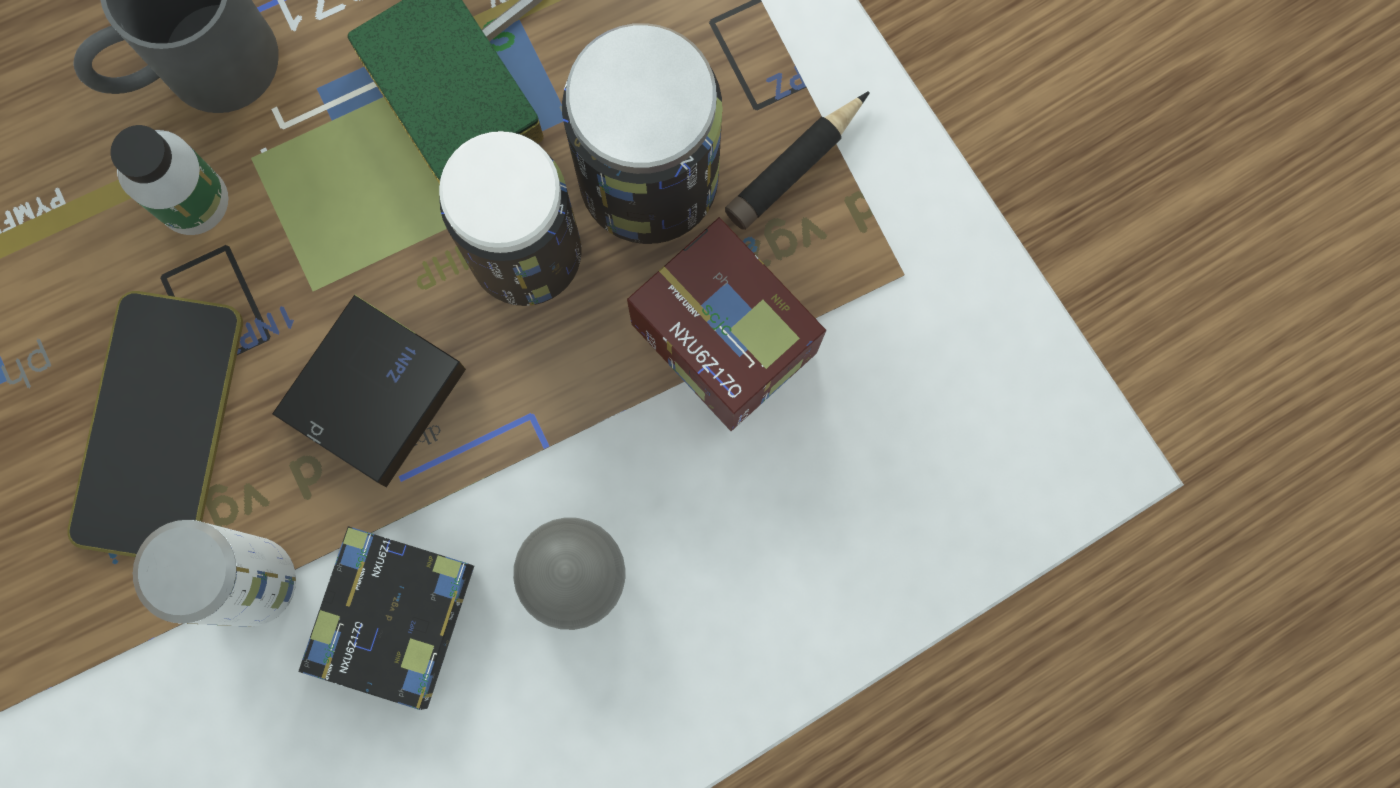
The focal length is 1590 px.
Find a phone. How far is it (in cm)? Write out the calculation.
Position in the image: (154, 420)
Edges: (128, 555), (183, 298)
Size in the image = √((183 - 128)² + (555 - 298)²) = 263 px
Physical size ≈ 15.7 cm
Depth = focal length · physical size / size in the image = 1590 · 15.7 / 263 = 94.9 cm
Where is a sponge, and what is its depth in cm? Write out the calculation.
Position in the image: (441, 77)
Edges: (397, 117), (496, 53)
Size in the image = √((496 - 397)² + (117 - 53)²) = 118 px
Physical size ≈ 7.0 cm
Depth = focal length · physical size / size in the image = 1590 · 7.0 / 118 = 94.3 cm
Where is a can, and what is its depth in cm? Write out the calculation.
Position in the image: (212, 575)
Edges: (212, 624), (216, 526)
Size in the image = √((216 - 212)² + (624 - 526)²) = 98 px
Physical size ≈ 5.1 cm
Depth = focal length · physical size / size in the image = 1590 · 5.1 / 98 = 82.7 cm
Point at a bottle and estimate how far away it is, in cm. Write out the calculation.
Position in the image: (169, 179)
Edges: (141, 205), (194, 152)
Size in the image = √((194 - 141)² + (205 - 152)²) = 75 px
Physical size ≈ 4.3 cm
Depth = focal length · physical size / size in the image = 1590 · 4.3 / 75 = 91.2 cm
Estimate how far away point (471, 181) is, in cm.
84.3
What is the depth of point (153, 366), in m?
0.960
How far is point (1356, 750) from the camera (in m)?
1.722
